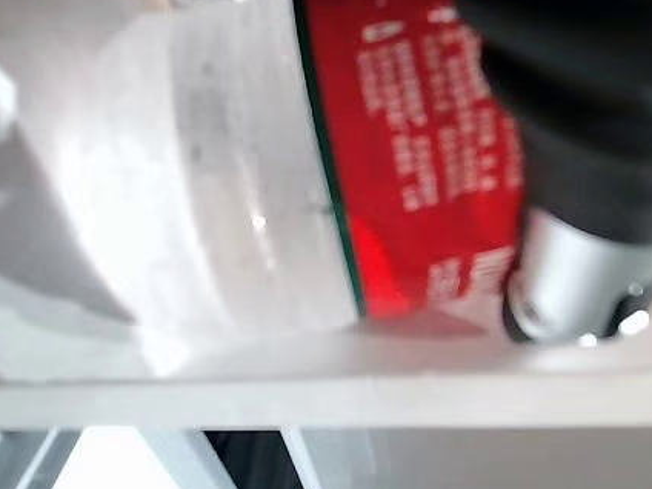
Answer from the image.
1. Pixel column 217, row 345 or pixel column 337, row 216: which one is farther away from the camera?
Pixel column 217, row 345, it's more distant.
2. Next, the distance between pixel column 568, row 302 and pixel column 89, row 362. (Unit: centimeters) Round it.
11 centimeters
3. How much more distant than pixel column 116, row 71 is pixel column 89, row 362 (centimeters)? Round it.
Just about 3 centimeters.
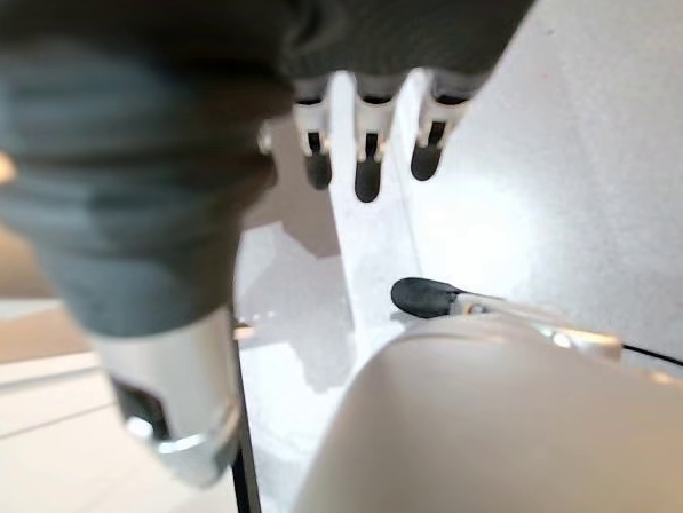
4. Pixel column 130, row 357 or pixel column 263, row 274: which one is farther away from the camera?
Pixel column 263, row 274, it's more distant.
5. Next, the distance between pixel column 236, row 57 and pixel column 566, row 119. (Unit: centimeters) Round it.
69 centimeters
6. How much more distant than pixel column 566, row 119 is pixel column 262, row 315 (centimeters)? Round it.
Just about 12 centimeters.
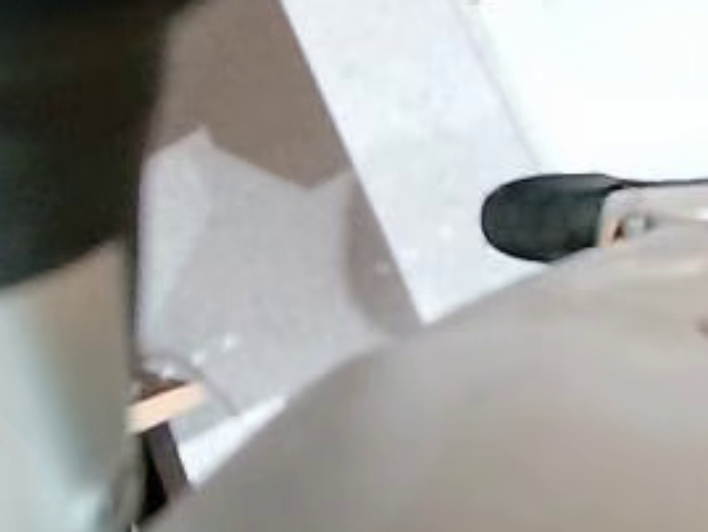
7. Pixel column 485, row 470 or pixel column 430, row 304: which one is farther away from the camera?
Pixel column 430, row 304, it's more distant.
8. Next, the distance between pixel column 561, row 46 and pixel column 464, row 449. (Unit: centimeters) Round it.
55 centimeters
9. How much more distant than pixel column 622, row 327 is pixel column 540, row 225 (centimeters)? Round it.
Just about 43 centimeters.
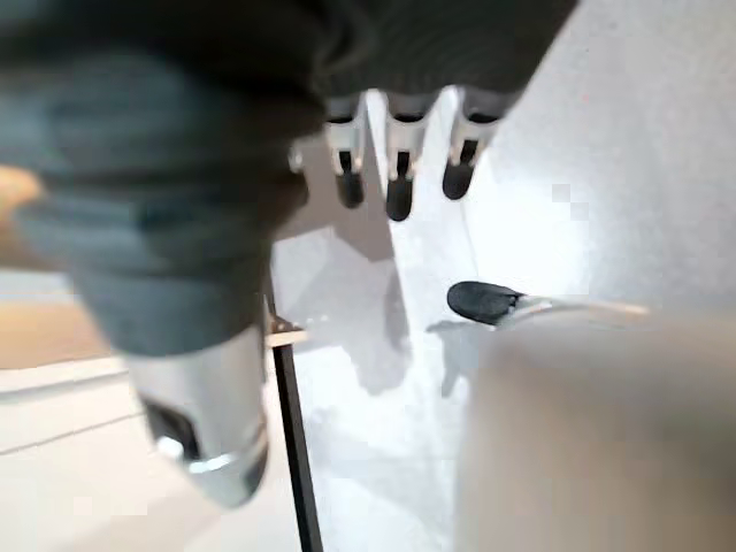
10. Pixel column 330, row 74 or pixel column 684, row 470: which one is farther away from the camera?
Pixel column 684, row 470, it's more distant.
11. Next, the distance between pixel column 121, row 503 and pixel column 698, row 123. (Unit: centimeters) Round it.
88 centimeters
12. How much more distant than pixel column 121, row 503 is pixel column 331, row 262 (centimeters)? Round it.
Just about 34 centimeters.
